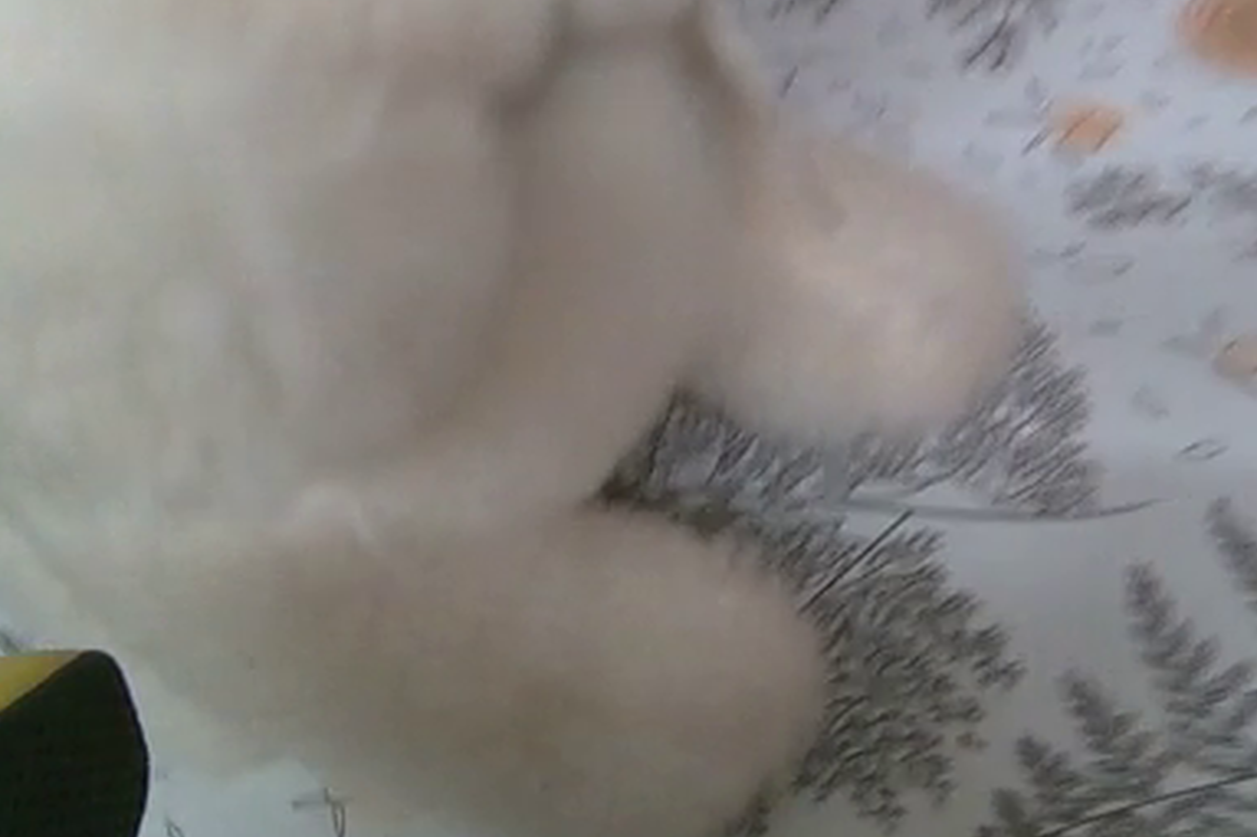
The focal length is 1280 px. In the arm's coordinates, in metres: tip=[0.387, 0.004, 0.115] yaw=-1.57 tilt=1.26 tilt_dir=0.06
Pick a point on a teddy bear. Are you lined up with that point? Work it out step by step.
Teddy bear: pixel (260, 106)
Going straight down, the gripper lands: below the picture
Error right in the picture ≈ -0.028 m
Error up in the picture ≈ 0.029 m
Picture right, in the arm's axes = (cos(yaw), sin(yaw)) = (cos(-1.57), sin(-1.57)) = (0.001, -1.000)
Picture up, in the arm's axes = (-sin(yaw), cos(yaw)) = (1.000, 0.001)
Move = error right * picture right + error up * picture up = -0.028 * (0.001, -1.000) + 0.029 * (1.000, 0.001) = (0.029, 0.028) m
Goal = tip + move = (0.387, 0.004) + (0.029, 0.028) = (0.416, 0.032) m
Distance to move = sqrt(0.029^2 + 0.028^2) = 0.040 m
Lined up (within 0.02 m)? 0.040 >= 0.02, so no
